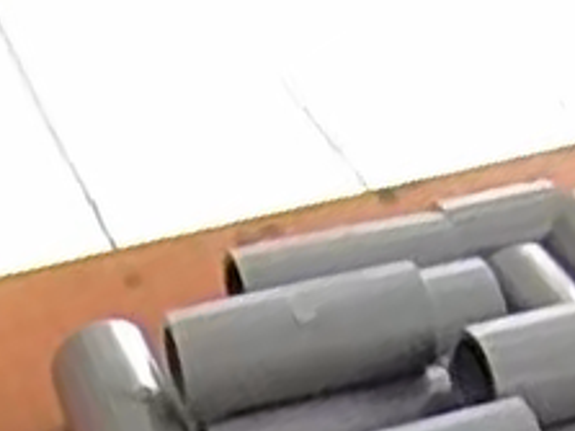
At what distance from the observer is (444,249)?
481 millimetres

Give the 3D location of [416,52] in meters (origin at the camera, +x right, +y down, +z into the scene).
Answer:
(0.154, -0.194, 1.947)

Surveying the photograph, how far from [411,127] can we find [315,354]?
151.2 cm

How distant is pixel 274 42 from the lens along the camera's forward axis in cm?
198.2

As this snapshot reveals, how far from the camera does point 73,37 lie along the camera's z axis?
6.721 feet

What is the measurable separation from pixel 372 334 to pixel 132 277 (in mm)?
124

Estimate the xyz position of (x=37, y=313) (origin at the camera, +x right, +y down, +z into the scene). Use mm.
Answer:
(-76, 30, 493)

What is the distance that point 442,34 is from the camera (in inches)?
77.05

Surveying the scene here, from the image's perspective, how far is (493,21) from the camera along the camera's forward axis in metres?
1.961

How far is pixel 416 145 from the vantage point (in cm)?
189.9

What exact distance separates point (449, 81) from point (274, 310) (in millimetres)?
1554

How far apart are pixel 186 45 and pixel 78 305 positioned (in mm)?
1515

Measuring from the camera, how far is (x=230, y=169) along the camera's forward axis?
71.10 inches

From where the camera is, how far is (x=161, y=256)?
0.526 metres

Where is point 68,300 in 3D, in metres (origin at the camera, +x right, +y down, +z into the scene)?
(-0.068, 0.026, 0.501)

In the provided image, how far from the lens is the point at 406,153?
1885mm
